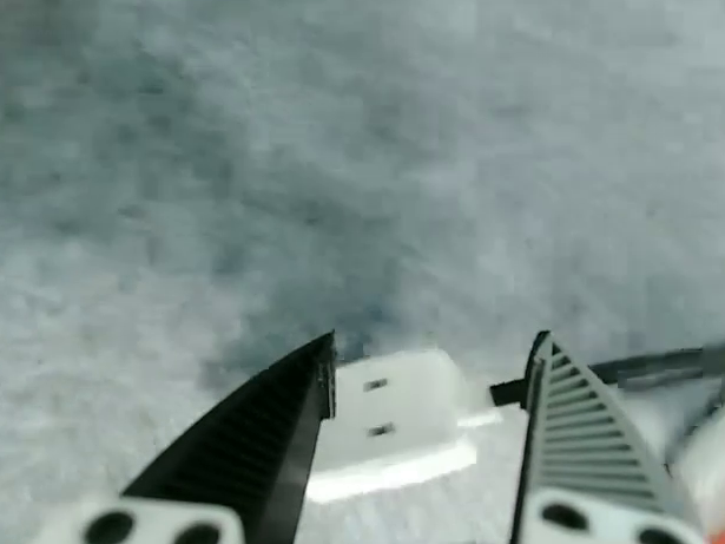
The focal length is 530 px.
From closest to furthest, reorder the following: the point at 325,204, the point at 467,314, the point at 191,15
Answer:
the point at 191,15 → the point at 325,204 → the point at 467,314

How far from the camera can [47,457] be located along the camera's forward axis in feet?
0.48

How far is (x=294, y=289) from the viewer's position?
0.447ft

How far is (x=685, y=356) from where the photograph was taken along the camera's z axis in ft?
0.57

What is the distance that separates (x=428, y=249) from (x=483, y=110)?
0.04m

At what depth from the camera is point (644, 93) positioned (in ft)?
0.42

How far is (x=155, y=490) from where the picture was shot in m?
0.08

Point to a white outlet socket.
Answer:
(393, 417)

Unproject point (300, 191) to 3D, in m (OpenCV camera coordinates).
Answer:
(-0.015, -0.019, 0.124)

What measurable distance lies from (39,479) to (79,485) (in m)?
0.01

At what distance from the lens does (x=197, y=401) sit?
147mm

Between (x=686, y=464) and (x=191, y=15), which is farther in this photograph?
(x=686, y=464)

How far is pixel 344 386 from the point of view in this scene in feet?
0.46

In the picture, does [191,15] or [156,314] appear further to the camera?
[156,314]

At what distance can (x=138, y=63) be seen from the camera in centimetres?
10.5

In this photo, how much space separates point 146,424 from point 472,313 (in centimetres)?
9.5

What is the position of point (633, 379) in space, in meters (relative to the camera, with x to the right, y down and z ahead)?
(0.089, 0.035, 0.175)

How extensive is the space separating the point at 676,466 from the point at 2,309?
0.711 feet
